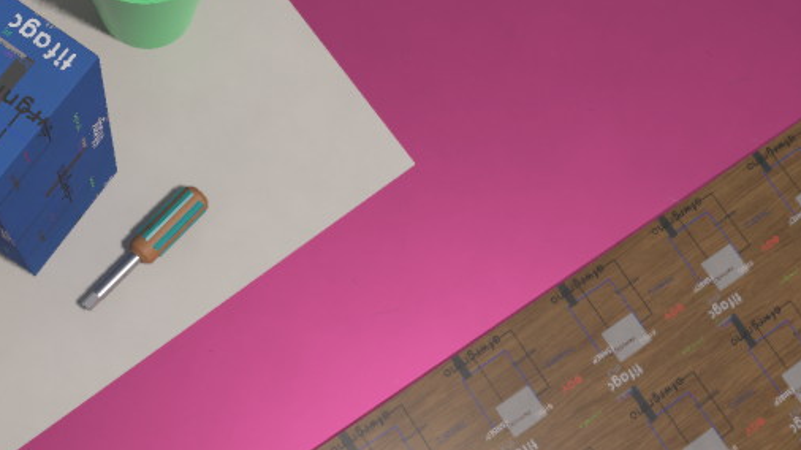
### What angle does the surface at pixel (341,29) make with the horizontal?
0°

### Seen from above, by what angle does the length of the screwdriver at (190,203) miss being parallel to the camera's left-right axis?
48°

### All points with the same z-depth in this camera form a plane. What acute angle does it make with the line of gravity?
73°

